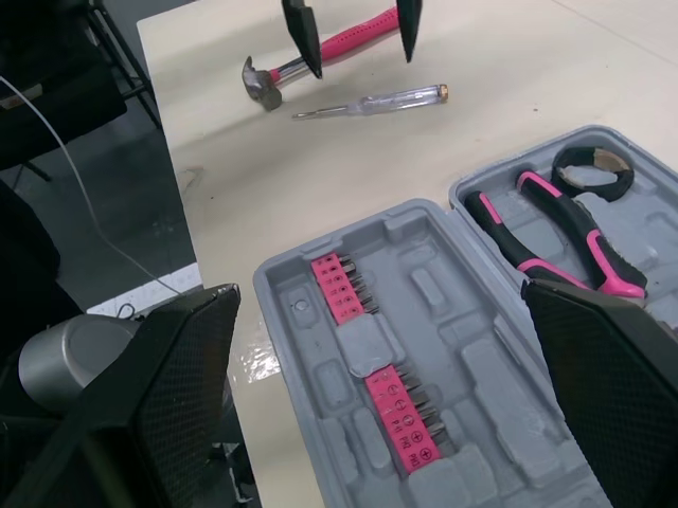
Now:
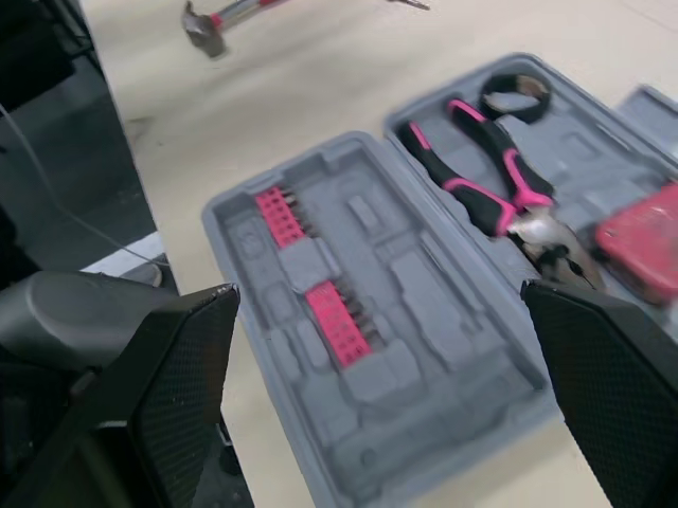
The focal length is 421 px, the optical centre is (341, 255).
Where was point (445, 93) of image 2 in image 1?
[516, 163]
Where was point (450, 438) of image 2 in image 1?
out of view
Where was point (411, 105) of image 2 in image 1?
[479, 173]
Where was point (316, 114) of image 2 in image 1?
[375, 176]
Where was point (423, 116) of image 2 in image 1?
[493, 188]
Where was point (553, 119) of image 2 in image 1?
[635, 197]
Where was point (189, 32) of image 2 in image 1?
[248, 85]
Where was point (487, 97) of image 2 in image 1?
[563, 171]
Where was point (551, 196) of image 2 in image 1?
[643, 286]
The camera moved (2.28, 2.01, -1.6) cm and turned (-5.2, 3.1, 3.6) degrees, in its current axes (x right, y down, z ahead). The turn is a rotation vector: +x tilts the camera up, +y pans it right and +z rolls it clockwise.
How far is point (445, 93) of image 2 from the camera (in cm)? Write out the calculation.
Same point in image 1: (516, 163)
Lens distortion: small
With the camera's turn undone = (516, 163) rotated by (5.2, -3.1, -3.6) degrees = (487, 114)
Shift in x = 487 - 445 = 42 px
Pixels from centre = 487 - 341 = 146 px
Depth = (focal length * move right - pixels from centre * move ahead) / shift = (421 * 2.28 - 146 * (-1.6)) / 42 = (959.88 - (-233.6)) / 42 = 1193.48 / 42 = 28.4 cm
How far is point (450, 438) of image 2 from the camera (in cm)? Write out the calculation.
Same point in image 1: out of view, so can't triangulate
Depth: about 18.7 cm
